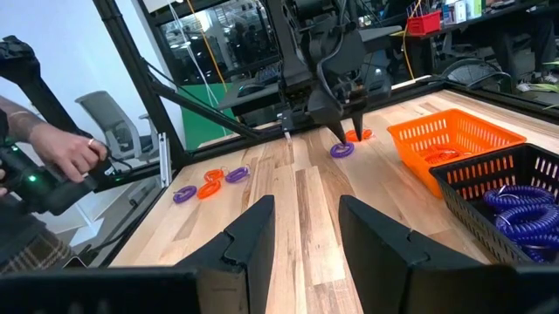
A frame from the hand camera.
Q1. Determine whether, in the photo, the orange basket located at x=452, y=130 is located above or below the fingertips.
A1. In the photo, the orange basket located at x=452, y=130 is above the fingertips.

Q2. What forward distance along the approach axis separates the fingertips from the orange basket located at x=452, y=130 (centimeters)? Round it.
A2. 34 cm forward.

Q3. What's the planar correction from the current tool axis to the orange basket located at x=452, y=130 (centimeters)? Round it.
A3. Move 26 cm right and 6 cm down.

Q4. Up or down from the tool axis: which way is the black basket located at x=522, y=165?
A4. Go down.

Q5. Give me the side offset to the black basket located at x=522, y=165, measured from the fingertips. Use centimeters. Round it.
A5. Just about 25 cm right.

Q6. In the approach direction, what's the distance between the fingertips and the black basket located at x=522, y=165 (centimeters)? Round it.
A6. 19 cm forward.

